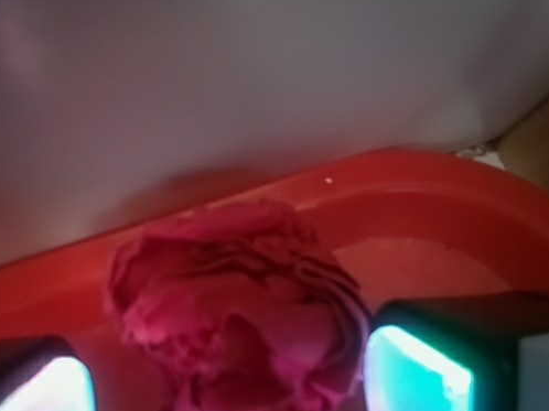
- Camera-wise, the surface at <178, 47> or the surface at <351, 123>, which is closer?
- the surface at <178, 47>
- What's the depth to the surface at <470, 40> in millimeters?
- about 66 millimeters
- When you look at this photo, can you tell me which of the two, the surface at <493, 145> or the surface at <154, 133>, is positioned farther away from the camera that took it?
- the surface at <493, 145>
